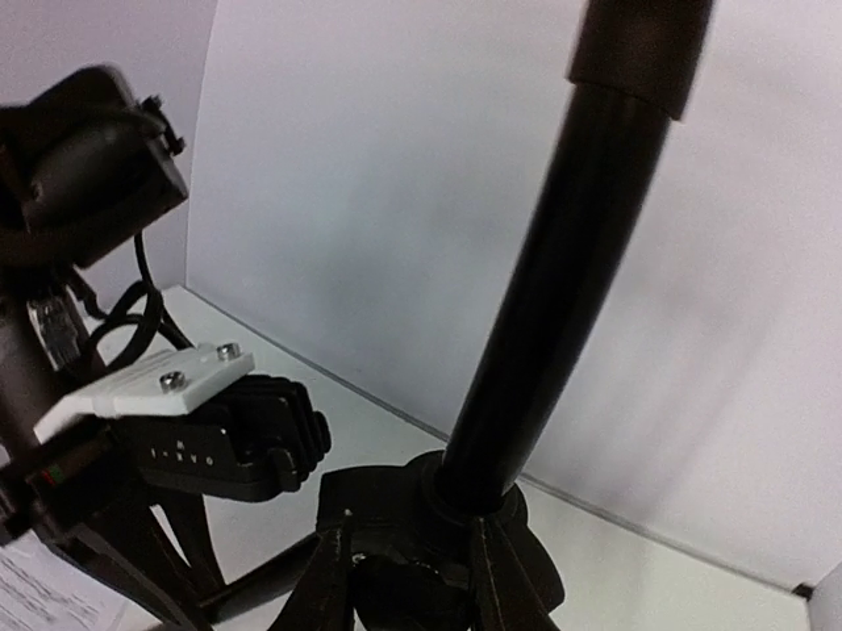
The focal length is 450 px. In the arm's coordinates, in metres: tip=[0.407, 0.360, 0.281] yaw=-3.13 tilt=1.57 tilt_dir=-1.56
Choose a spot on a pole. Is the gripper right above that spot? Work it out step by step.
Pole: at (553, 303)
Where the gripper would land: (408, 546)
Error right in the picture ≈ 0.014 m
Error up in the picture ≈ 0.011 m
Picture right, in the arm's axes = (cos(yaw), sin(yaw)) = (cos(-3.13), sin(-3.13)) = (-1.000, -0.012)
Picture up, in the arm's axes = (-sin(yaw), cos(yaw)) = (0.012, -1.000)
Move = error right × picture right + error up × picture up = 0.014 × (-1.000, -0.012) + 0.011 × (0.012, -1.000) = (-0.014, -0.011) m
Goal = tip + move = (0.407, 0.360) + (-0.014, -0.011) = (0.393, 0.349) m
Distance to move = √((-0.014)² + (-0.011)²) = 0.018 m
Lined up (within 0.02 m)? 0.018 < 0.02, so yes
